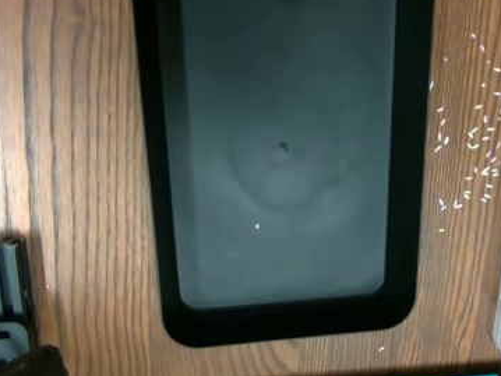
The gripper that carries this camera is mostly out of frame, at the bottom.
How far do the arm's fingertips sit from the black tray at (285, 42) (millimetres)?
267
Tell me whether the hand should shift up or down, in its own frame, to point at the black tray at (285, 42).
up
